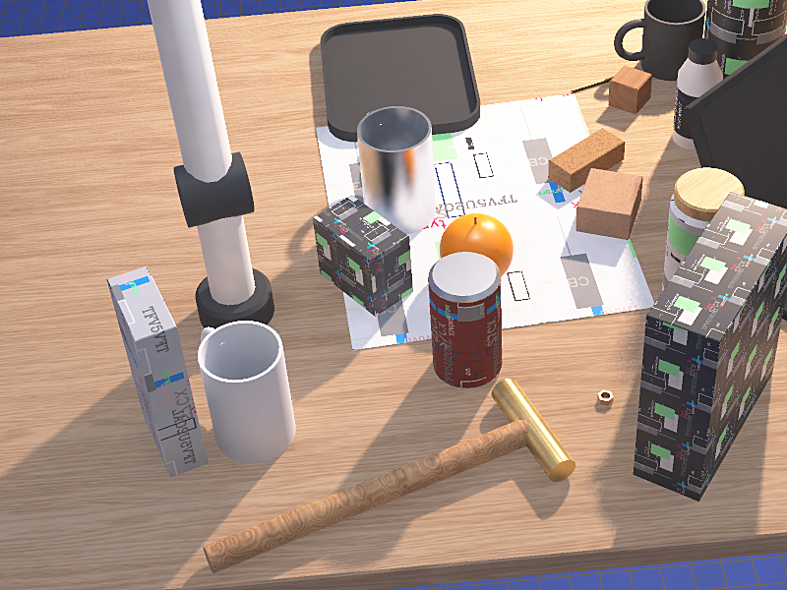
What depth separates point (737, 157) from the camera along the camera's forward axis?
142.7cm

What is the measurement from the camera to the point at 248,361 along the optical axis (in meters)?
1.361

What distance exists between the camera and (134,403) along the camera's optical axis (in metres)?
1.413

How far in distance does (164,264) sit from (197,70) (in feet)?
1.027

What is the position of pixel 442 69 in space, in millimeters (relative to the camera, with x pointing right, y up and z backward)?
(58, 269, -1764)

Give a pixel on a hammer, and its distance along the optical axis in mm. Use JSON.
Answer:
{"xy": [406, 480], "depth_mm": 1297}

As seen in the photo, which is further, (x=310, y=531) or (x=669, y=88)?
(x=669, y=88)

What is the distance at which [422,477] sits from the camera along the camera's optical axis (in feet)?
4.268

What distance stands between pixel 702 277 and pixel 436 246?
403 millimetres

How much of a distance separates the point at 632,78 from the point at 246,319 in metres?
0.545

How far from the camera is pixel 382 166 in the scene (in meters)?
1.500

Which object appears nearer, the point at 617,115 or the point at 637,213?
the point at 637,213

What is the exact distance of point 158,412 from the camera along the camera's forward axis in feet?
4.212

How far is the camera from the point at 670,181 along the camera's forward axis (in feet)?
5.245

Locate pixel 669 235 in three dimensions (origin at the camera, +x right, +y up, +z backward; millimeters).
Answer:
(259, 56, -1387)

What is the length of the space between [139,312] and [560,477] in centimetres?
39.6

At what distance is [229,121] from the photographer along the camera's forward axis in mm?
1723

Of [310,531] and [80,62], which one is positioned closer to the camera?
[310,531]
